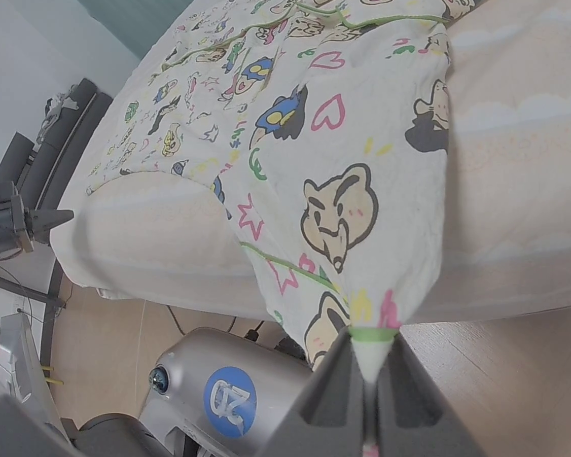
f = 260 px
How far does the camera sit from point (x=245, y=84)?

8.9 inches

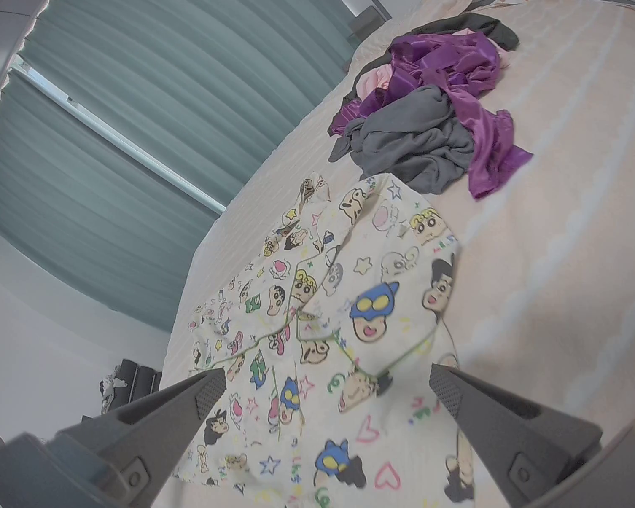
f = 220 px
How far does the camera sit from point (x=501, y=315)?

4.8 inches

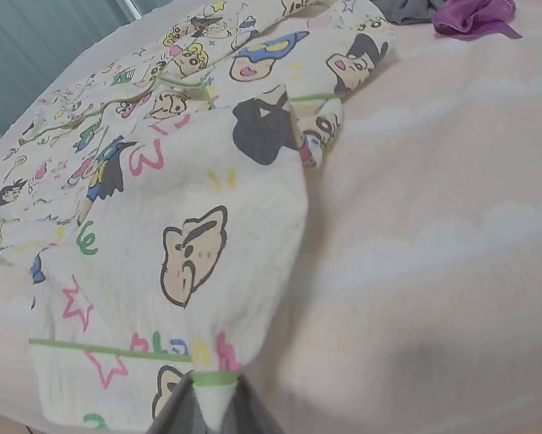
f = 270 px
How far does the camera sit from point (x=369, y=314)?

3.4 inches

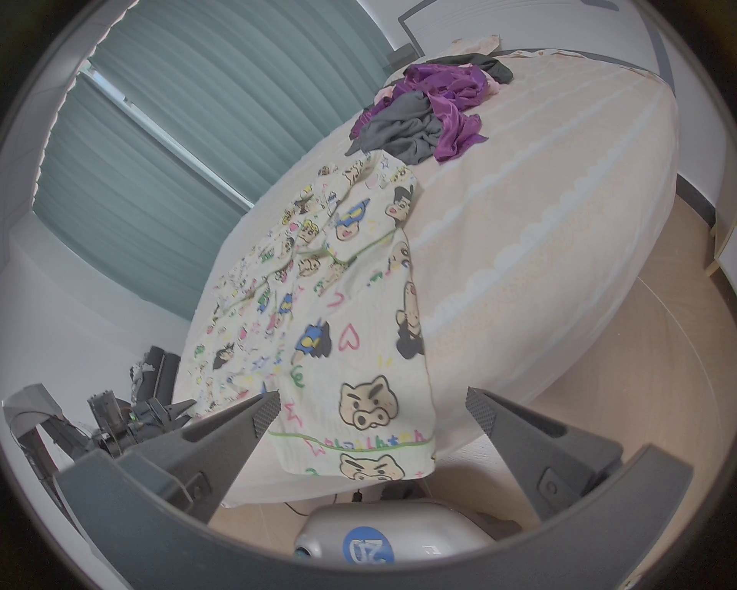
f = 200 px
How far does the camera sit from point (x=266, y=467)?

6.5 inches

